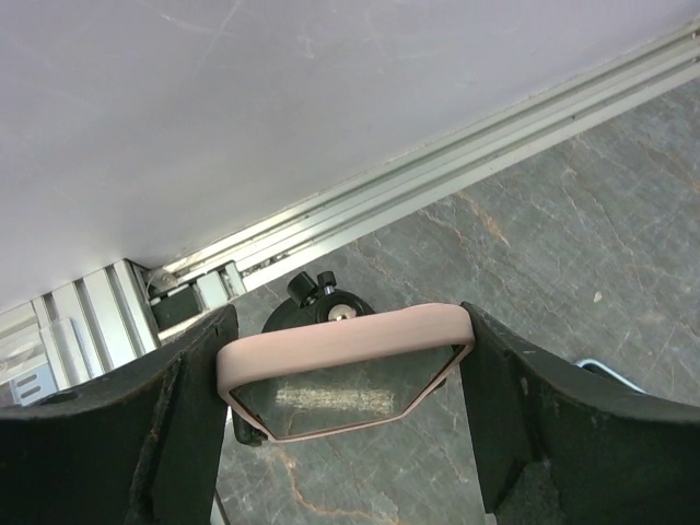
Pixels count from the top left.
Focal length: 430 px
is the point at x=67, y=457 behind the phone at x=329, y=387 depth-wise No
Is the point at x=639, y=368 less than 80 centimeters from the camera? Yes
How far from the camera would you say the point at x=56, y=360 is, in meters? 0.374 meters
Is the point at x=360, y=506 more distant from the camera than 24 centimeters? Yes
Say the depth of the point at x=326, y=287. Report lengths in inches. 14.9 inches
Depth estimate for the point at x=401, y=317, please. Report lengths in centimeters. 12.8 centimeters
